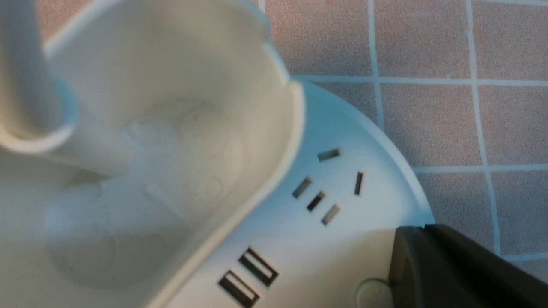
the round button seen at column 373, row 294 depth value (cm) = 11.7
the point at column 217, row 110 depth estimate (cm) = 10.9
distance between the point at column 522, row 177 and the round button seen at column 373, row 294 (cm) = 9.7
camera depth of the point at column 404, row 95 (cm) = 15.8
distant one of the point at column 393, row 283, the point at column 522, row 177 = point at column 522, row 177
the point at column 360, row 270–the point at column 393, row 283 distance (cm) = 1.0
